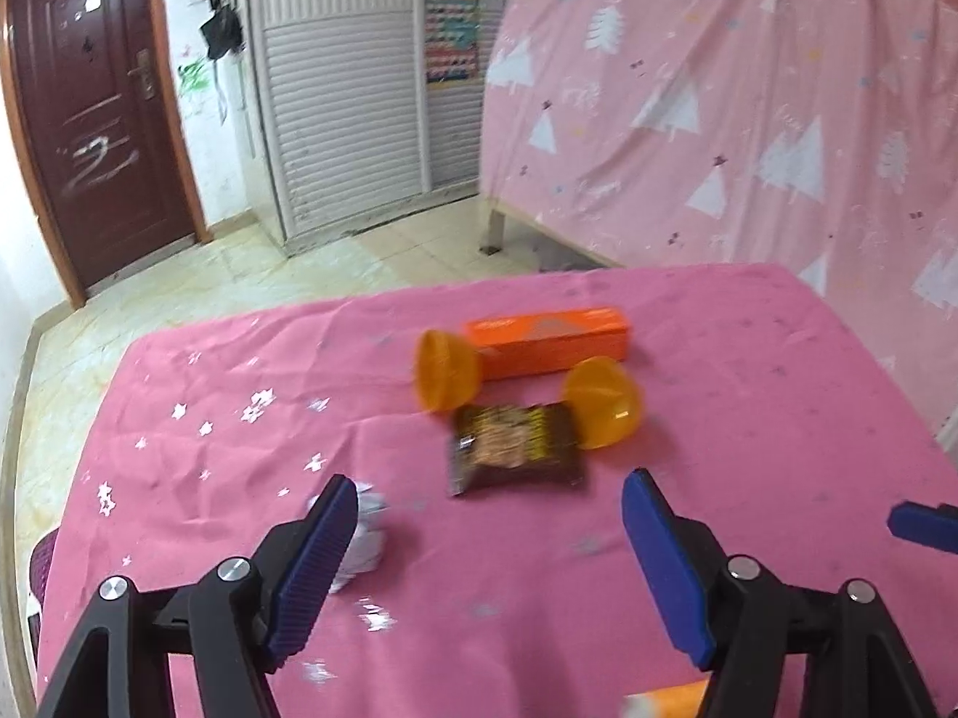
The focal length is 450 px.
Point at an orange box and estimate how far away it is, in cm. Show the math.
Pixel: (542, 343)
Edge pixels: (544, 312), (552, 372)
Size in the image = sqrt((552 - 544)^2 + (372 - 312)^2) = 61 px
True size: about 3.3 cm
Depth = focal length * true size / size in the image = 450 * 3.3 / 61 = 24.3 cm
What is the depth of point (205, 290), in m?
1.657
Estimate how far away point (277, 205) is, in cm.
165.8
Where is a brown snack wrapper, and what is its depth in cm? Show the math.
Pixel: (502, 444)
Edge pixels: (449, 451), (577, 441)
Size in the image = sqrt((577 - 449)^2 + (451 - 441)^2) = 128 px
True size: about 5.9 cm
Depth = focal length * true size / size in the image = 450 * 5.9 / 128 = 20.7 cm
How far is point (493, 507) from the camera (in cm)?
18.8
